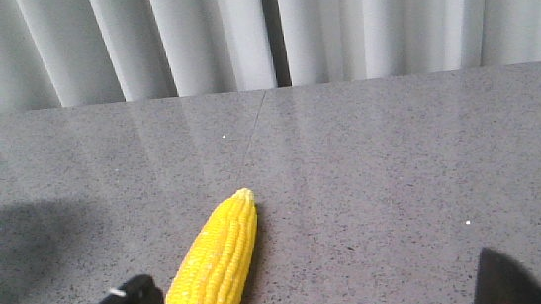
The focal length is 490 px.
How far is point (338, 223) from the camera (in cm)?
45.3
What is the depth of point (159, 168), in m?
0.57
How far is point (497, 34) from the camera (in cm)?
69.6
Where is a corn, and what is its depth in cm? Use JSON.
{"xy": [213, 278], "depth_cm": 34.8}
